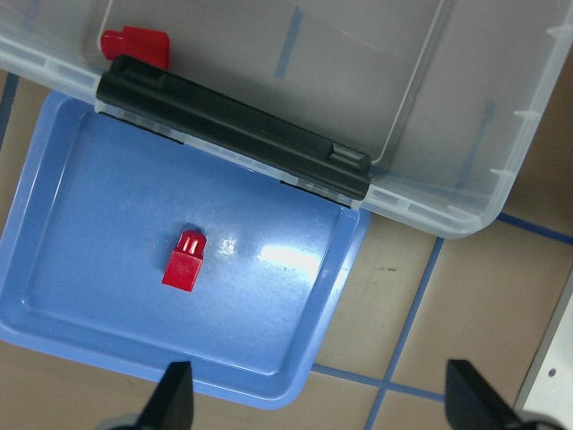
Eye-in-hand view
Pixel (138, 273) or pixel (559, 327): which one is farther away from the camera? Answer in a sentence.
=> Pixel (559, 327), it's more distant.
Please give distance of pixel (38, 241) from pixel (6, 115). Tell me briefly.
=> Best guess: 123 mm.
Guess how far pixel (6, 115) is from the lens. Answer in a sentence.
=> The camera is 389 mm from pixel (6, 115).
